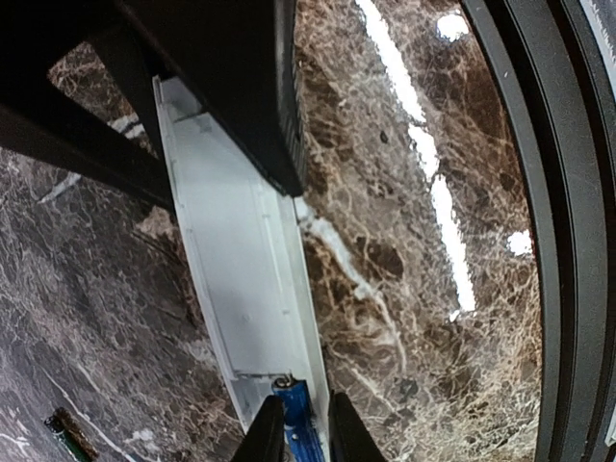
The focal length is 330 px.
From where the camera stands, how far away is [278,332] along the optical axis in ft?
0.288

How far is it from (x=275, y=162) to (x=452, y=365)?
0.103 m

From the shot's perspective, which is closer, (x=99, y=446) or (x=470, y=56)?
(x=470, y=56)

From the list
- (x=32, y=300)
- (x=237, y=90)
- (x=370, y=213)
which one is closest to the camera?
(x=237, y=90)

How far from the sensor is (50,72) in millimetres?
99

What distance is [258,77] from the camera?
0.043 meters

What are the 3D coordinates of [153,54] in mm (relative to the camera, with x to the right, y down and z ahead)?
(-42, -51, 78)

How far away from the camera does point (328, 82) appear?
95 millimetres

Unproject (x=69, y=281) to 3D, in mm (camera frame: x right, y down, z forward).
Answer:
(-100, 21, 119)

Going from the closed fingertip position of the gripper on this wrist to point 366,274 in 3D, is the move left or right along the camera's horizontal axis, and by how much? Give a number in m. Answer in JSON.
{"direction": "right", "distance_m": 0.019}

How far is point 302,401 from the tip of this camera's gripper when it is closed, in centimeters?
0.9

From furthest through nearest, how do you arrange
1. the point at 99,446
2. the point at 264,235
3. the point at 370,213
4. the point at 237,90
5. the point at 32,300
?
the point at 99,446 > the point at 32,300 > the point at 370,213 > the point at 264,235 > the point at 237,90

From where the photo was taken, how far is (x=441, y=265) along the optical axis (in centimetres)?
10.4

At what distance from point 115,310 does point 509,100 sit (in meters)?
0.168

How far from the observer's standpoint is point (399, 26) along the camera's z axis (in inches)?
3.47

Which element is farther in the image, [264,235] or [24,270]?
[24,270]

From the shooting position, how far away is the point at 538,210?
0.318 feet

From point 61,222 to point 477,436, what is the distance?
8.28 inches

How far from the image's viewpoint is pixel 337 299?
0.110 meters

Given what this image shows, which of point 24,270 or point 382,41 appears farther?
point 24,270

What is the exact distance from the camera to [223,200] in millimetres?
81

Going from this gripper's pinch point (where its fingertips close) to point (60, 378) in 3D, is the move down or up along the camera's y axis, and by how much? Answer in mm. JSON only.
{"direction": "down", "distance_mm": 25}

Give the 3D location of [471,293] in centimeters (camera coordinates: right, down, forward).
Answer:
(6.1, 2.2, 10.6)

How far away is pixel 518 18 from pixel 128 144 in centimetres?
13.2

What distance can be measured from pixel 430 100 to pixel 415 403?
0.115 m

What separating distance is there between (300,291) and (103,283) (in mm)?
84

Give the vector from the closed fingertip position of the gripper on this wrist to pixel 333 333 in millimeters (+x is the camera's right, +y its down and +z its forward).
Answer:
(9, -18, 20)
